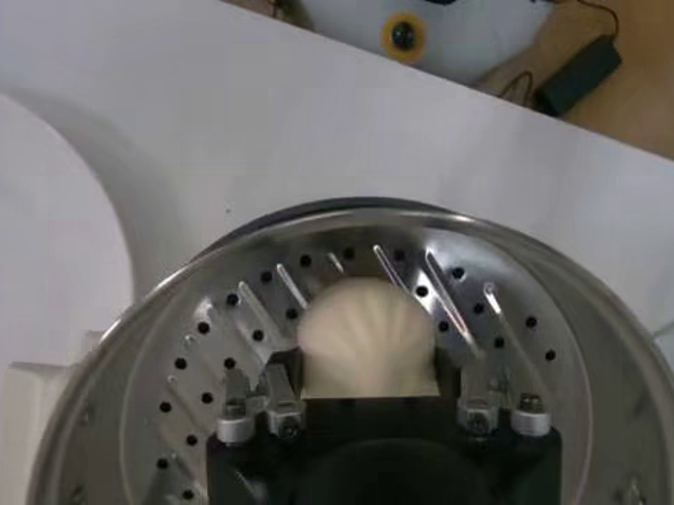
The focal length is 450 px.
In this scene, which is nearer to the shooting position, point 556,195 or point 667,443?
point 667,443

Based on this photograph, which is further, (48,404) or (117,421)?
(117,421)

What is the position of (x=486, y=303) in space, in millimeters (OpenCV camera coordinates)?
(86, 29, 254)

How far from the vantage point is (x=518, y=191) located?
39.2 cm

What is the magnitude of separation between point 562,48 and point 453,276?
108.8 cm

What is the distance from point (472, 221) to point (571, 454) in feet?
0.605

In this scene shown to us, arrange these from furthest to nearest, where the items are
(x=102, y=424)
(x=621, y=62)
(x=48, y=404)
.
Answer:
(x=621, y=62) → (x=102, y=424) → (x=48, y=404)

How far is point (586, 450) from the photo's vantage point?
0.263m

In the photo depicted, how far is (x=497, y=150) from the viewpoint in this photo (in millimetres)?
386

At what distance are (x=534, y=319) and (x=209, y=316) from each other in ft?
0.609

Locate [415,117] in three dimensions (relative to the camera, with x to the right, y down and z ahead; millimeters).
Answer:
(67, -114, 382)

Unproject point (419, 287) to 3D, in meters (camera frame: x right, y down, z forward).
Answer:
(0.047, 0.020, 0.255)

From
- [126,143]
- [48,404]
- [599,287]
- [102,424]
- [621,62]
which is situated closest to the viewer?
[599,287]

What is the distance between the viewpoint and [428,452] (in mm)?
132

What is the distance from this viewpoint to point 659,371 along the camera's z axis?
19.3 cm

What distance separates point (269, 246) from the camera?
24.5 cm

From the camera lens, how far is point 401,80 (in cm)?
37.7

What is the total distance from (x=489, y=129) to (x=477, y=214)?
7.3 centimetres

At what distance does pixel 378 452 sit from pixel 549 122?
1.133 feet

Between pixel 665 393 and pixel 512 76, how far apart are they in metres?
1.054

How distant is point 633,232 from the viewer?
39.9cm

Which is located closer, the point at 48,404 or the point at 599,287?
the point at 599,287

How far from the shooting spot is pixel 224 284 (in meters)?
0.249
